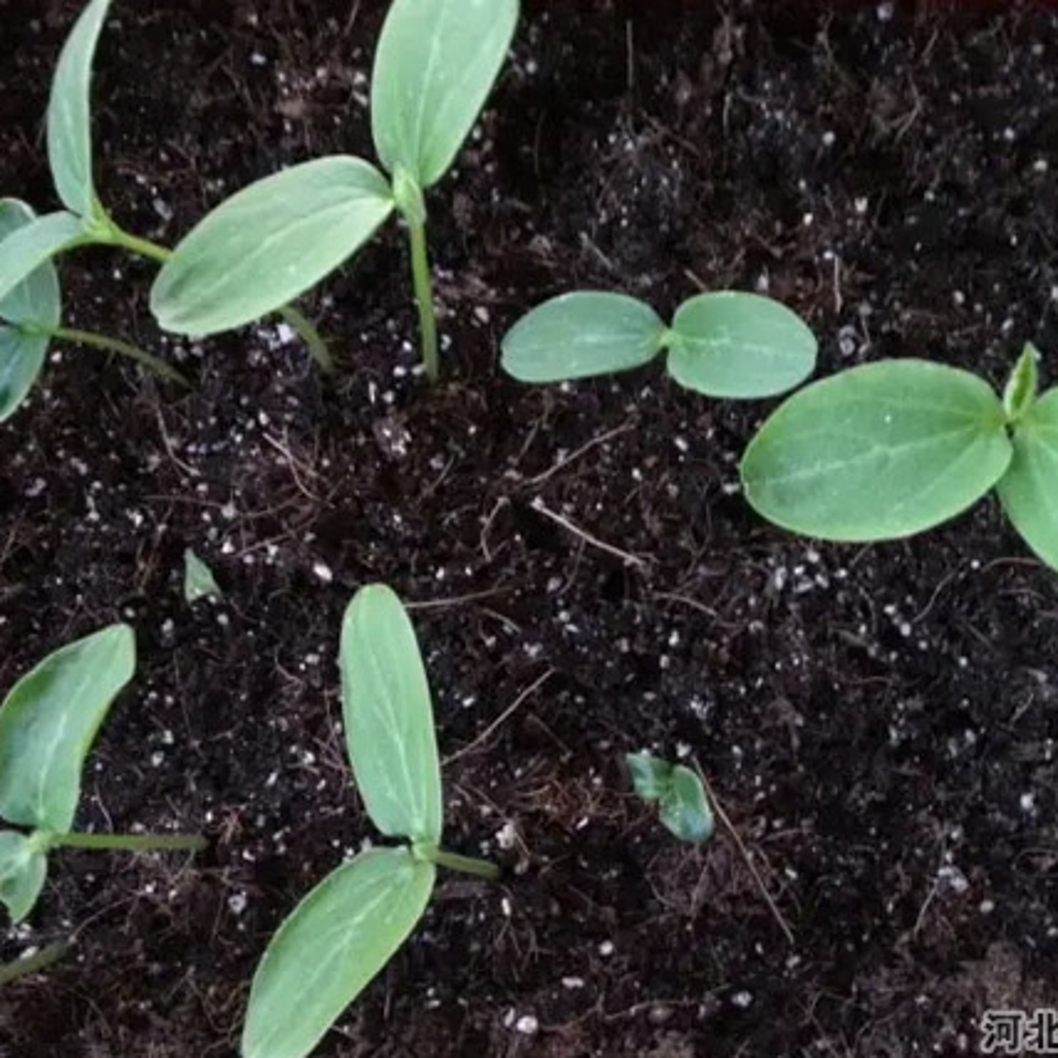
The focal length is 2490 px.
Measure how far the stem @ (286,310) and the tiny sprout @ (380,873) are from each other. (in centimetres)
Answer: 9.6 cm.
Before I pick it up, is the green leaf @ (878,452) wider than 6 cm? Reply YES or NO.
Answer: NO.
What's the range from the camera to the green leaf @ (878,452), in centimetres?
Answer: 35.7 cm.
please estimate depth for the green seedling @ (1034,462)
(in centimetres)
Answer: 35.8 cm.
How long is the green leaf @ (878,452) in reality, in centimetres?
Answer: 3.8 cm.
